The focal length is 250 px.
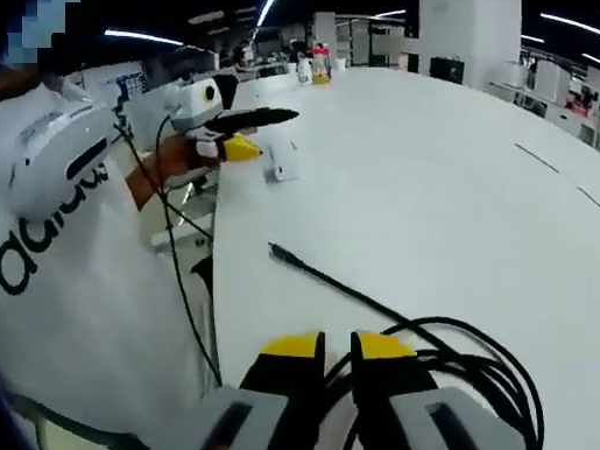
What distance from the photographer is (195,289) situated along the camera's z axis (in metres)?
0.401

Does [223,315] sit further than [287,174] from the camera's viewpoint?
No

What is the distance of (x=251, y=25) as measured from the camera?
412.2 cm

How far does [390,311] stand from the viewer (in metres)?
0.153

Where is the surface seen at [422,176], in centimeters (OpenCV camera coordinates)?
(15.6, -6.4, 28.5)

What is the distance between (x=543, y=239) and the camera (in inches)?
6.56

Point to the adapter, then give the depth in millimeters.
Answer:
(284,160), 293 millimeters

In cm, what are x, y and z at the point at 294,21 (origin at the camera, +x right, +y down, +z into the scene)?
(-35.9, -468.0, 424.5)

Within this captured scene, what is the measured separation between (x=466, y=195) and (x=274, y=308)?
24.7 cm

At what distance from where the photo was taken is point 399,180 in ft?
0.929

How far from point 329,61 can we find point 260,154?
90.0 centimetres

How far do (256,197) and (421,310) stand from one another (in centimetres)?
21.9

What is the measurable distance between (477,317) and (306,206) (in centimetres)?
19.7

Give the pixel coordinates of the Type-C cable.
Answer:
[464, 361]

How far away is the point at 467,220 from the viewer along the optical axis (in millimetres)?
211

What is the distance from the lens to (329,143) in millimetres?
394

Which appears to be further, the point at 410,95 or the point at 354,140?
the point at 410,95

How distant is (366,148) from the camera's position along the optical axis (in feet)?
1.192
